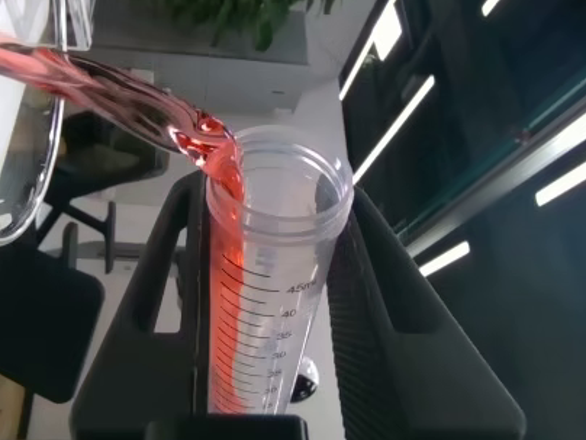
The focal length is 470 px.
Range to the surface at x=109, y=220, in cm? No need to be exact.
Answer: 132 cm
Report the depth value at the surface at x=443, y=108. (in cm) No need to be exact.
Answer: 447 cm
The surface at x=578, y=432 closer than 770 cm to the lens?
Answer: yes
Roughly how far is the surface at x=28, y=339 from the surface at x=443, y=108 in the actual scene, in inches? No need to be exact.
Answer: 169 in
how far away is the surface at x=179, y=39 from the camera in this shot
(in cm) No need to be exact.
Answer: 308 cm
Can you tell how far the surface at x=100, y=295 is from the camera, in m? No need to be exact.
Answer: 0.80 m
